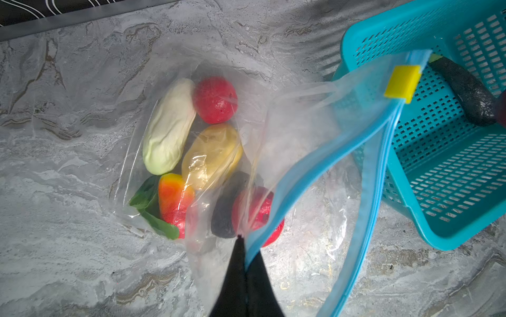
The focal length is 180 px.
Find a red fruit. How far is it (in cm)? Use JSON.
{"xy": [215, 99], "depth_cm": 22.9}
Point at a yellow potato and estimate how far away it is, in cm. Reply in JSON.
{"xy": [211, 153], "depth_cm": 23.0}
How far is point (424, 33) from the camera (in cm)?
31.4
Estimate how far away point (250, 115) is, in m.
0.289
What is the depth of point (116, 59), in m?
0.268
